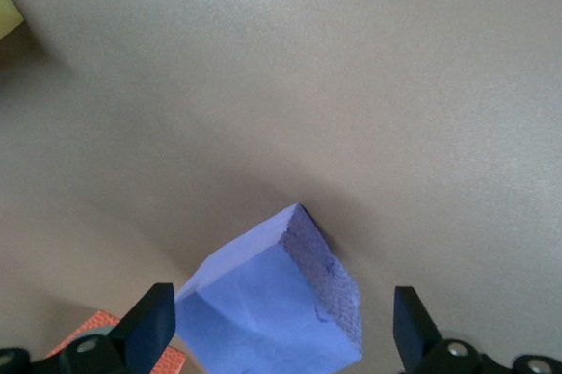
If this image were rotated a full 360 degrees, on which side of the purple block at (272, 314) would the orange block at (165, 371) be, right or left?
left
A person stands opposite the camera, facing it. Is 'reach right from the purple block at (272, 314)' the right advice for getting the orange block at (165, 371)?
yes
